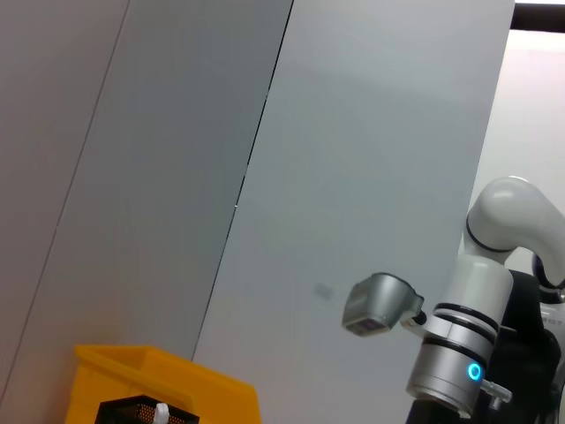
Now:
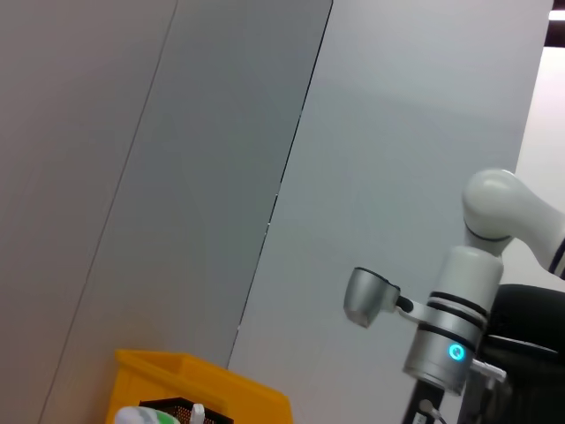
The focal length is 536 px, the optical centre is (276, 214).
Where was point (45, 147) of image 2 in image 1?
out of view
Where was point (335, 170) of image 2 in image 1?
[302, 155]
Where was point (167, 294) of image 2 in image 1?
[129, 286]
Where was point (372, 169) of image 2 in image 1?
[339, 155]
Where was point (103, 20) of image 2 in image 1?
out of view
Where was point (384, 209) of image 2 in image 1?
[351, 196]
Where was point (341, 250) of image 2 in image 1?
[308, 237]
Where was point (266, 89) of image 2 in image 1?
[230, 72]
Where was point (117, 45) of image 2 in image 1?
[70, 23]
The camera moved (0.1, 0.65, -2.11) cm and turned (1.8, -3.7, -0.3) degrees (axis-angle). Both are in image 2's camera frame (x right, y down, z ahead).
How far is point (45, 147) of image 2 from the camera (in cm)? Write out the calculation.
Same point in image 1: out of view, so can't triangulate
Estimated depth ~ 55.1 cm
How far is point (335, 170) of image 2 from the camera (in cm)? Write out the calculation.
Same point in image 1: (302, 155)
Lens distortion: small
Without the rotation = (302, 155) rotated by (-1.8, 3.7, 0.3) degrees = (337, 172)
Parallax in x = 337 - 335 = 2 px, too small to triangulate
Estimated depth ~ 98.8 cm
